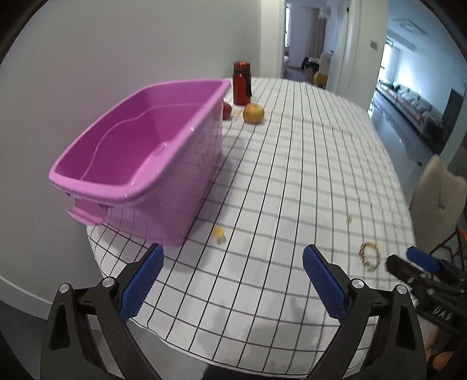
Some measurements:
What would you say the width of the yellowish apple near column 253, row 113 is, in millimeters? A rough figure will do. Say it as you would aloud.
Sixty-nine millimetres.
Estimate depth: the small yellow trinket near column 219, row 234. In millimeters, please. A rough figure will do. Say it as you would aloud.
Three hundred twenty-two millimetres.
